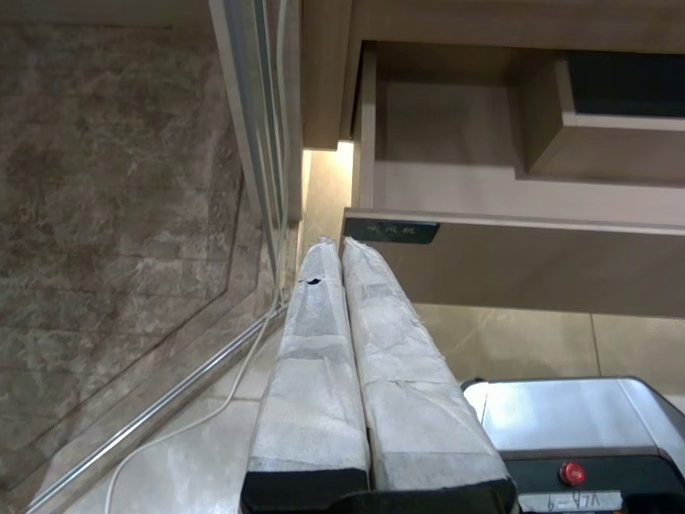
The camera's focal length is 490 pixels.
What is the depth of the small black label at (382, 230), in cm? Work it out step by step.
Real span ≈ 9.1 cm
Endpoints: (344, 228), (435, 234)
Span in pixels = sqrt((435 - 344)^2 + (234 - 228)^2) = 91 px
Distance = focal length * real span / span in pixels = 490 * 9.1 / 91 = 49.0 cm
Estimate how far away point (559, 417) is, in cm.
55.0
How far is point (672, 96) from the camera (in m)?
0.68
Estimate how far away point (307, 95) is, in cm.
63.2
